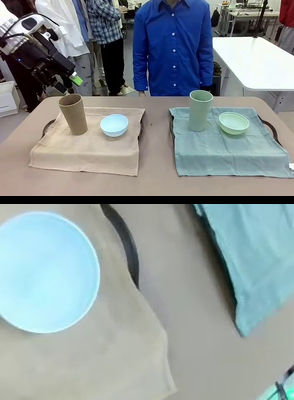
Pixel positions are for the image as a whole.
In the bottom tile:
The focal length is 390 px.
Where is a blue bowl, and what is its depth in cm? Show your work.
Location: (40, 273)
Edges: (41, 211), (41, 333)
Apparent span = 333 − 211 = 122 px
Real span ≈ 11.5 cm
Depth = focal length × real span / apparent span = 390 × 11.5 / 122 = 36.8 cm
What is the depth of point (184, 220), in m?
0.504
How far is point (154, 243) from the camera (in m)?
0.481
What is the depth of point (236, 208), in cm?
54.2
